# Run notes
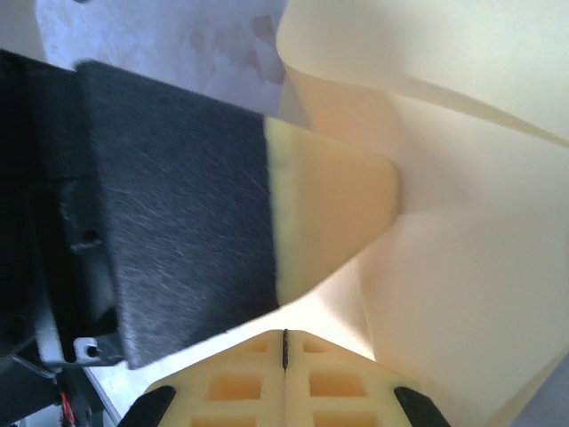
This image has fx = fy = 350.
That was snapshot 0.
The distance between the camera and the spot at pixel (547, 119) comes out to 7 cm.
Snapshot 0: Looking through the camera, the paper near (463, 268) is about 8 cm away.
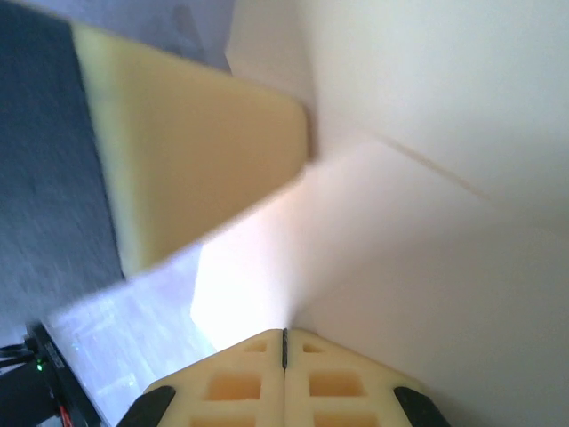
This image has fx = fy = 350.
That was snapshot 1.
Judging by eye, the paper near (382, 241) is 7 cm from the camera.
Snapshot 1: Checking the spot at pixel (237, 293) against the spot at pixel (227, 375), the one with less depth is the spot at pixel (227, 375).
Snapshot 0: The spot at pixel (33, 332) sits 8 cm from the camera.
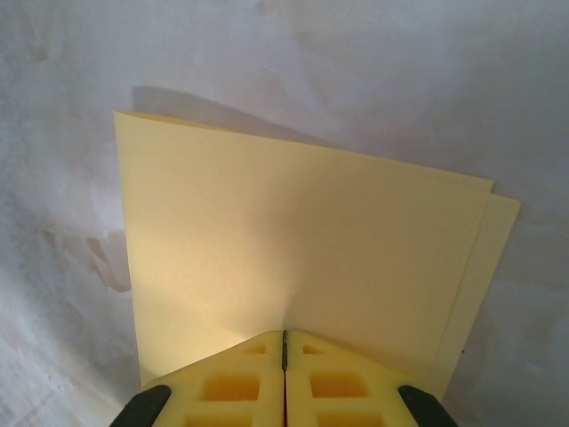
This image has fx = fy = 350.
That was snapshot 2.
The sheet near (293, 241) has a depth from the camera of 8 cm.
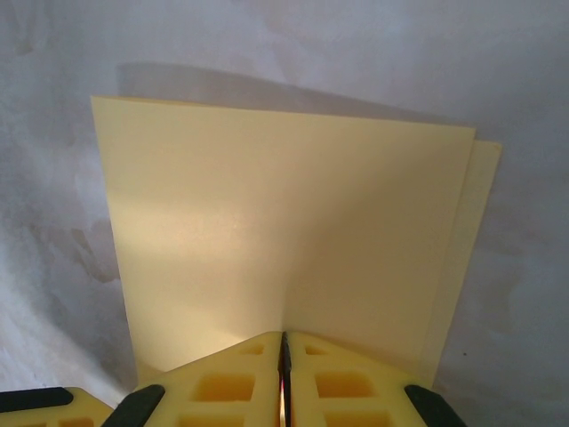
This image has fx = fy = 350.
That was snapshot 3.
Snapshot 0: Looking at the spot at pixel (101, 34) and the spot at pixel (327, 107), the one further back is the spot at pixel (101, 34).
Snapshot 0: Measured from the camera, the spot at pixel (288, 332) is 9 cm away.
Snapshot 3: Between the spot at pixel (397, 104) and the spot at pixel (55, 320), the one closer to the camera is the spot at pixel (397, 104).
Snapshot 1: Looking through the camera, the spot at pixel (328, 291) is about 8 cm away.
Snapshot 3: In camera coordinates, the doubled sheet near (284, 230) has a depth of 8 cm.
